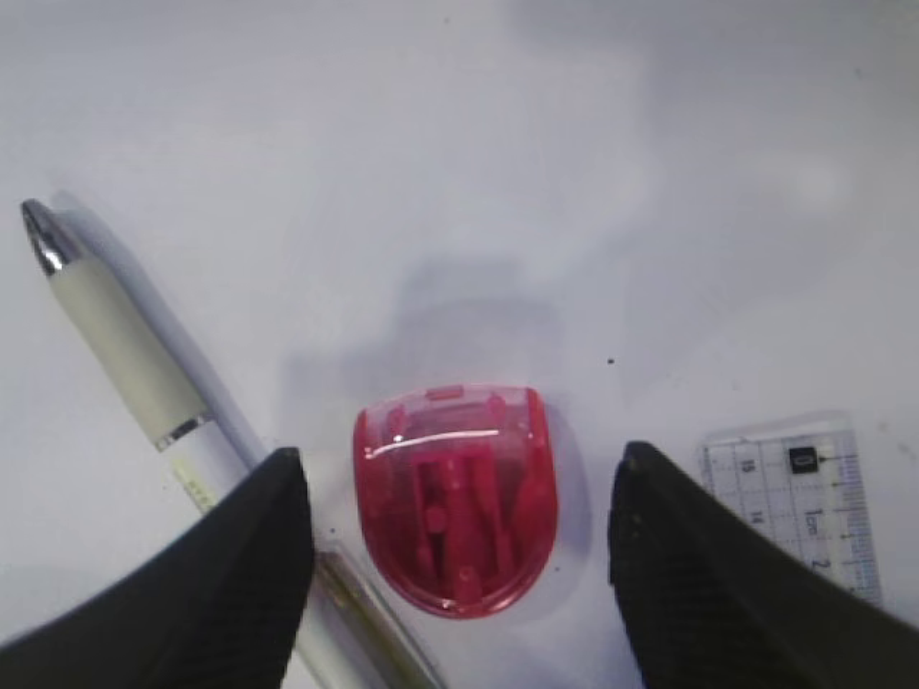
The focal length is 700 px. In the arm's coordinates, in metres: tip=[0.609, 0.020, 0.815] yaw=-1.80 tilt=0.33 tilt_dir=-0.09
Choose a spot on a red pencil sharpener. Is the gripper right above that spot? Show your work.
Red pencil sharpener: at (458, 494)
Spot straight below the gripper: (456, 449)
Offset right in the image ≈ 0.001 m
Offset up in the image ≈ -0.009 m
Image right, in the arm's axes = (cos(yaw), sin(yaw)) = (cos(-1.80), sin(-1.80)) = (-0.227, -0.974)
Image up, in the arm's axes = (-sin(yaw), cos(yaw)) = (0.974, -0.227)
Move = offset right × image right + offset up × image up = 0.001 × (-0.227, -0.974) + (-0.009) × (0.974, -0.227) = (-0.009, 0.001) m
Goal = tip + move = (0.609, 0.020) + (-0.009, 0.001) = (0.600, 0.021) m
Length of the move = √((-0.009)² + 0.001²) = 0.009 m
Lined up (within 0.02 m)? 0.009 < 0.02, so yes
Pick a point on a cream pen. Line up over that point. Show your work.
Cream pen: at (128, 345)
Spot straight below the gripper: (456, 449)
Offset right in the image ≈ -0.063 m
Offset up in the image ≈ 0.018 m
Image right, in the arm's axes = (cos(yaw), sin(yaw)) = (cos(-1.80), sin(-1.80)) = (-0.227, -0.974)
Image up, in the arm's axes = (-sin(yaw), cos(yaw)) = (0.974, -0.227)
Move = offset right × image right + offset up × image up = -0.063 × (-0.227, -0.974) + 0.018 × (0.974, -0.227) = (0.032, 0.057) m
Goal = tip + move = (0.609, 0.020) + (0.032, 0.057) = (0.641, 0.077) m
Length of the move = √(0.032² + 0.057²) = 0.065 m
Already lined up (within 0.02 m)? 0.065 ≥ 0.02, so no
